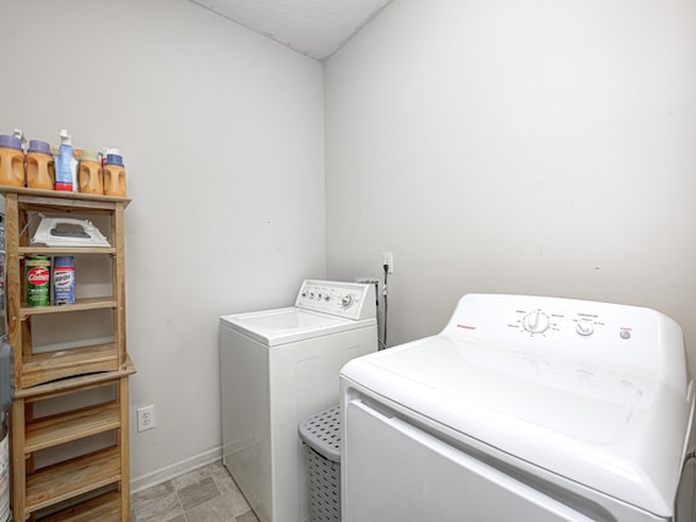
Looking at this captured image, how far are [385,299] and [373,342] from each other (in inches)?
11.0

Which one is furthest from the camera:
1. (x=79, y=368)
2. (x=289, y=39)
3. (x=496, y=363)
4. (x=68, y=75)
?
(x=289, y=39)

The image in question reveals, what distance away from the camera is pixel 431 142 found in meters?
1.53

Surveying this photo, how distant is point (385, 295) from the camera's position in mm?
1778

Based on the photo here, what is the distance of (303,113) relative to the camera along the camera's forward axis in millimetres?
2144

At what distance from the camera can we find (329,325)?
1449mm

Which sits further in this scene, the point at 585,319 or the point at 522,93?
the point at 522,93

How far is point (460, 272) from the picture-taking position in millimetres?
1426

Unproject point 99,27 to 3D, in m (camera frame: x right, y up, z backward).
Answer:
(-1.16, 1.09, -1.43)

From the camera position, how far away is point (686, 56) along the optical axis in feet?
2.88

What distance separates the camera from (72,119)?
1.36 m

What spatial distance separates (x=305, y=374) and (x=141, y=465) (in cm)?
103

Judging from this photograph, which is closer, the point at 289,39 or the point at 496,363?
the point at 496,363

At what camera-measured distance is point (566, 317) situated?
3.06 ft

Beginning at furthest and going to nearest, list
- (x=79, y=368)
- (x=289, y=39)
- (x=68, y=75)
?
(x=289, y=39) > (x=68, y=75) > (x=79, y=368)

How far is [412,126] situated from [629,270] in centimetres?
109

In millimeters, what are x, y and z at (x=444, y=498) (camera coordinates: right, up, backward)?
(183, -454, -607)

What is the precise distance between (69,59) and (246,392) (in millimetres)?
1688

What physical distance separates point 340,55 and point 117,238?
176cm

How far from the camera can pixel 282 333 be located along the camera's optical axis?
4.25ft

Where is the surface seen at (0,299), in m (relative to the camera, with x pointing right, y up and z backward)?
(-1.02, -0.11, -0.89)

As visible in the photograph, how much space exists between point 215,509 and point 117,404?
2.15 ft
